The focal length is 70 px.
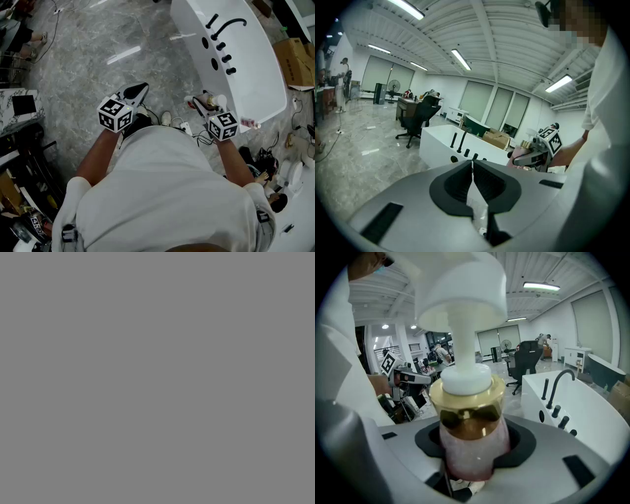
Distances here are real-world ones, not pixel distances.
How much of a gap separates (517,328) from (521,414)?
6363 millimetres

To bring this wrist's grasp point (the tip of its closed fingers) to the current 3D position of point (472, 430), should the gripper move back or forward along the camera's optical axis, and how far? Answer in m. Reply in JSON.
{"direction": "back", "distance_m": 0.063}

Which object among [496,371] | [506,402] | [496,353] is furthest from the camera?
[496,353]

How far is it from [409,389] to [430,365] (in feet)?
6.78

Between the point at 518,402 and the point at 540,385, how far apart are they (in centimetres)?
70.1

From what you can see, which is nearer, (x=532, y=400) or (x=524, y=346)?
(x=532, y=400)

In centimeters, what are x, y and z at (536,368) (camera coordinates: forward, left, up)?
(241.4, -250.3, 38.4)

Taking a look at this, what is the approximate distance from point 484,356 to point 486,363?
1149 mm

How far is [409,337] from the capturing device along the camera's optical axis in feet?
18.39

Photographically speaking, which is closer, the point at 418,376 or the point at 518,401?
the point at 418,376

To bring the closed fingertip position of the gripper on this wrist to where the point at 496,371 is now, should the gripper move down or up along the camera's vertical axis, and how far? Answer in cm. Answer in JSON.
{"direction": "up", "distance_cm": 35.5}

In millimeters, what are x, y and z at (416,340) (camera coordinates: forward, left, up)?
(6389, 6259, 4046)

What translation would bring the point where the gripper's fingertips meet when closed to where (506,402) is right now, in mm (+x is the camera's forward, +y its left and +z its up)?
(1260, -657, -438)

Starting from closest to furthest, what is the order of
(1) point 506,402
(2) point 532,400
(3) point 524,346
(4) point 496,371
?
1. (2) point 532,400
2. (3) point 524,346
3. (1) point 506,402
4. (4) point 496,371

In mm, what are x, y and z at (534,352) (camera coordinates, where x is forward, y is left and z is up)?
(933, -941, 387)

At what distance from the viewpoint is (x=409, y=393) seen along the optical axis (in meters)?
0.23

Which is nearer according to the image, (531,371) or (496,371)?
(531,371)

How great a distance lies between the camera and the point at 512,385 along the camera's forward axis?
5.965 feet

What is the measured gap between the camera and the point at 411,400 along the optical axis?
1.39 metres

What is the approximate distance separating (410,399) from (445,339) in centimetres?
657.8

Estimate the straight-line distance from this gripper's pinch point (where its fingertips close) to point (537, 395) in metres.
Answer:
0.78

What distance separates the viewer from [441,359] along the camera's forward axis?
6.600 ft

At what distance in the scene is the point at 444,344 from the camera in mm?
6561

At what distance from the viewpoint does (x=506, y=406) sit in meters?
1.28

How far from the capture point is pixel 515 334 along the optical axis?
493.7cm

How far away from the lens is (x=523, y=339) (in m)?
4.79

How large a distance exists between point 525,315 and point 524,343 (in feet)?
16.52
